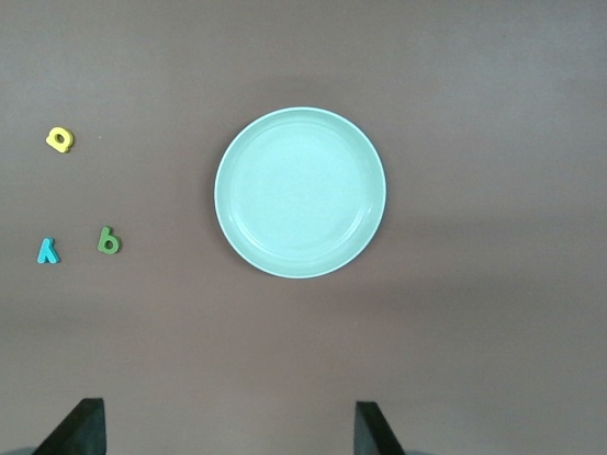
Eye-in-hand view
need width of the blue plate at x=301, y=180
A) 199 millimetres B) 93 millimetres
A)
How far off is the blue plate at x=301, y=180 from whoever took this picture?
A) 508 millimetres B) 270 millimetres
A)
